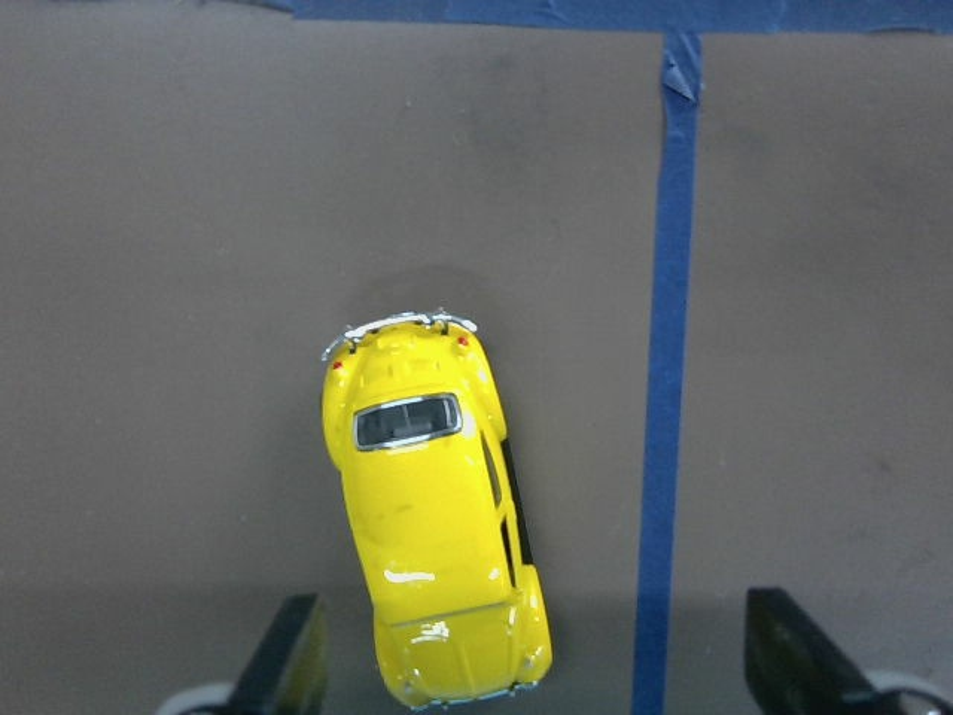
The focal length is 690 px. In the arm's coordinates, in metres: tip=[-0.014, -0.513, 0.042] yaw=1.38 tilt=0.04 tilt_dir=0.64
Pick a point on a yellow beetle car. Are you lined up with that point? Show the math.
Yellow beetle car: pixel (411, 413)
Where the gripper would land: (524, 575)
Gap right in the image ≈ -0.028 m
Gap up in the image ≈ 0.045 m
Image right, in the arm's axes = (cos(yaw), sin(yaw)) = (cos(1.38), sin(1.38)) = (0.190, 0.982)
Image up, in the arm's axes = (-sin(yaw), cos(yaw)) = (-0.982, 0.190)
Move = gap right × image right + gap up × image up = -0.028 × (0.190, 0.982) + 0.045 × (-0.982, 0.190) = (-0.050, -0.019) m
Goal = tip + move = (-0.014, -0.513) + (-0.050, -0.019) = (-0.064, -0.532) m
Distance to move = √((-0.050)² + (-0.019)²) = 0.053 m
Lined up (within 0.02 m)? 0.053 ≥ 0.02, so no
